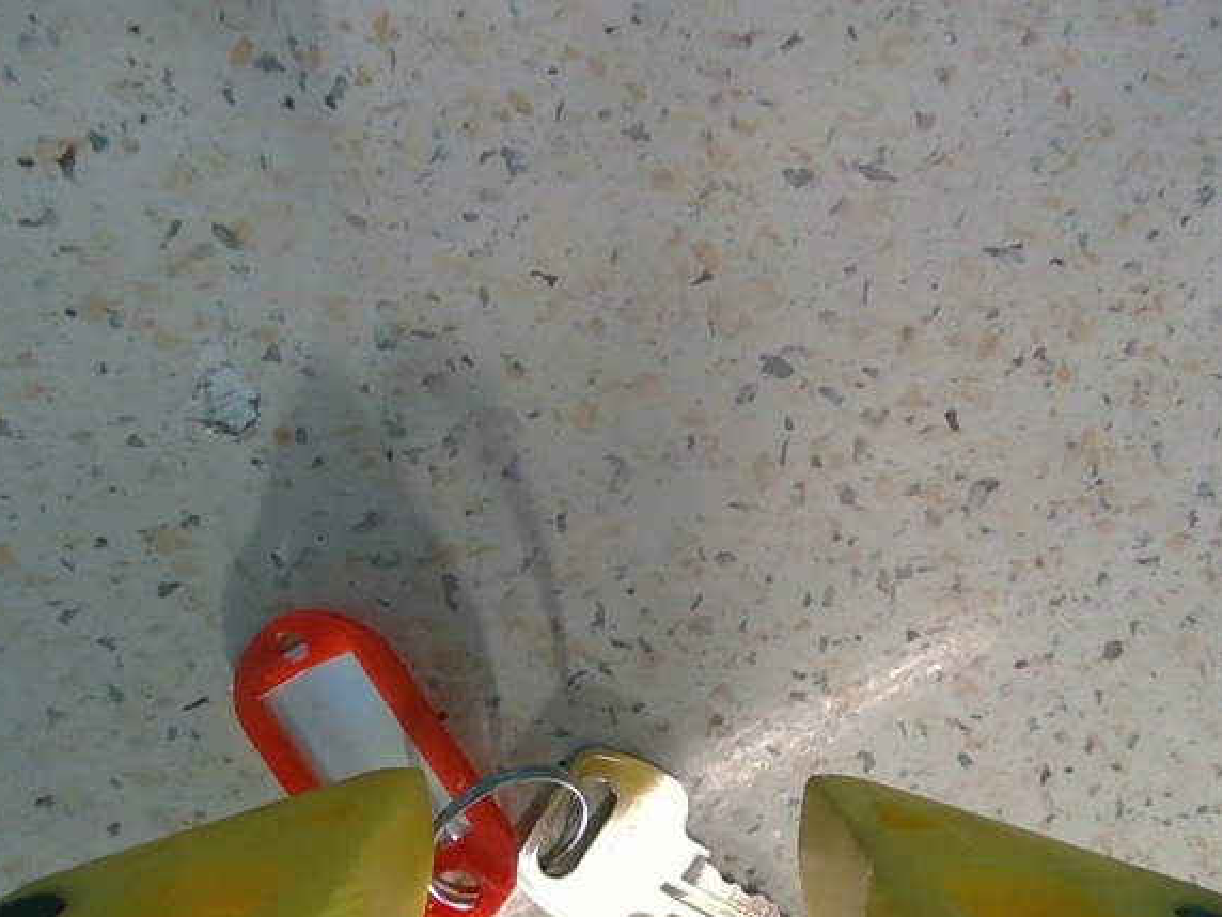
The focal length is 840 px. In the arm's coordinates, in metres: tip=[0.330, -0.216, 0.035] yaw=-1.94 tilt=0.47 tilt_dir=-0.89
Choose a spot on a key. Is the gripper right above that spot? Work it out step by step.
Key: pixel (637, 864)
Spot straight below the gripper: (574, 748)
Offset right in the picture ≈ 0.009 m
Offset up in the picture ≈ -0.017 m
Picture right, in the arm's axes = (cos(yaw), sin(yaw)) = (cos(-1.94), sin(-1.94)) = (-0.361, -0.933)
Picture up, in the arm's axes = (-sin(yaw), cos(yaw)) = (0.933, -0.361)
Move = offset right * picture right + offset up * picture up = 0.009 * (-0.361, -0.933) + (-0.017) * (0.933, -0.361) = (-0.019, -0.002) m
New position = tip + move = (0.330, -0.216) + (-0.019, -0.002) = (0.311, -0.218) m
Distance to move = sqrt((-0.019)^2 + (-0.002)^2) = 0.019 m
Lined up (within 0.02 m)? 0.019 < 0.02, so yes
